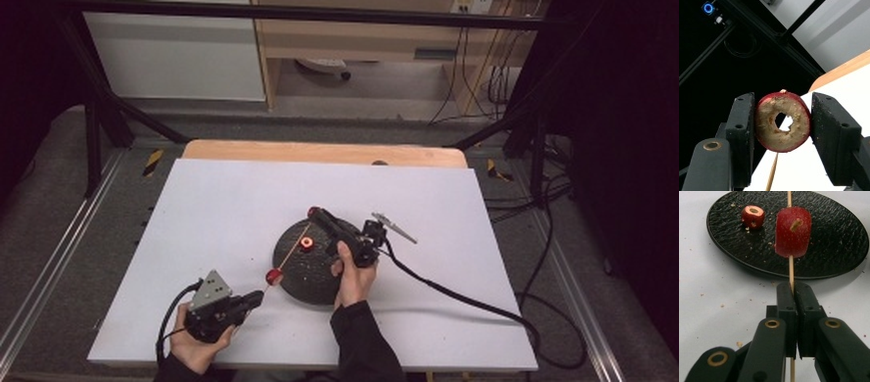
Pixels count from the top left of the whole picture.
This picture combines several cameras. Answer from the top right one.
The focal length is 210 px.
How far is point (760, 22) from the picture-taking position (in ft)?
4.609

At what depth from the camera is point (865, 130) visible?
0.918 feet

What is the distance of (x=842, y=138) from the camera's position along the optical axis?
0.240ft

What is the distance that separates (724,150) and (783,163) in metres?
0.361

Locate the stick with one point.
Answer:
[769,186]

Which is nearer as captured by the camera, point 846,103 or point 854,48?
point 846,103

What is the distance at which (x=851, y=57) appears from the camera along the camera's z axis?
160.6 cm

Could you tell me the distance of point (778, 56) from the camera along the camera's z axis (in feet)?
4.967

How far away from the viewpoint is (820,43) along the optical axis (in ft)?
5.458

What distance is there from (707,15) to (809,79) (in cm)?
81.5

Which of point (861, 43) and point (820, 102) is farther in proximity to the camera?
point (861, 43)

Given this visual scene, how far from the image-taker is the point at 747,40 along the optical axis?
148.8 cm

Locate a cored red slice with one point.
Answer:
(783,122)

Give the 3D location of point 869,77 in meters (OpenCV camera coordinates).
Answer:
(0.157, -0.029, 0.359)

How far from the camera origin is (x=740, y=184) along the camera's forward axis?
0.252 feet

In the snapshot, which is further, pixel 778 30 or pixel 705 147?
pixel 778 30

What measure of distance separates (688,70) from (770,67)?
56.3 cm

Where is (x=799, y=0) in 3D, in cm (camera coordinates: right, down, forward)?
(17.1, -66.8, 150.7)

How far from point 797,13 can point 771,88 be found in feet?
1.946
